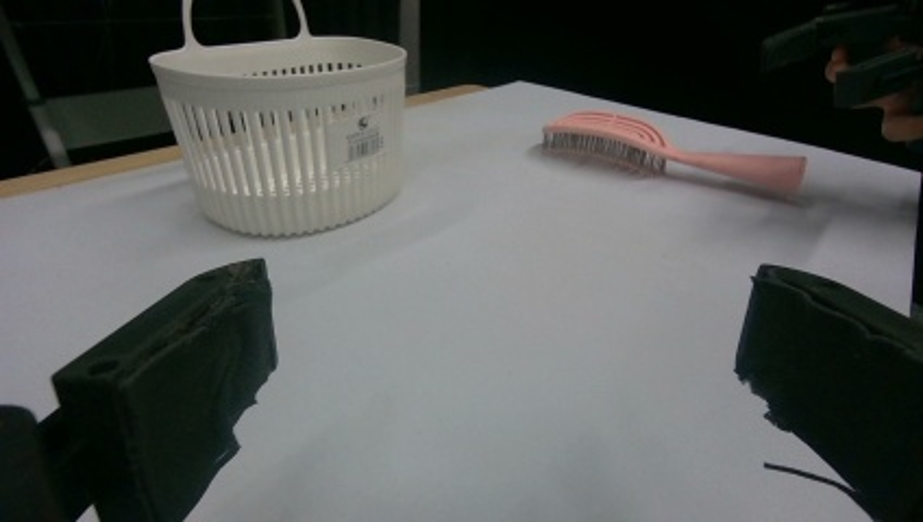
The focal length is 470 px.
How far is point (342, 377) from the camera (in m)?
0.210
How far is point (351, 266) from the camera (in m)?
0.284
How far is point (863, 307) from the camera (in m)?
0.071
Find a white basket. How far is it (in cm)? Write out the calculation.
Position in the image: (286, 105)
Endpoints: (170, 118), (401, 118)
Apparent span = 401 - 170 = 231 px
Physical span ≈ 13.8 cm
Distance from the camera = focal length * physical span / apparent span = 470 * 13.8 / 231 = 28.1 cm
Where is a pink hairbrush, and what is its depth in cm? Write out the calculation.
Position in the image: (610, 135)
Endpoints: (548, 124), (800, 183)
Apparent span = sqrt((800 - 548)^2 + (183 - 124)^2) = 259 px
Physical span ≈ 21.9 cm
Distance from the camera = focal length * physical span / apparent span = 470 * 21.9 / 259 = 39.7 cm
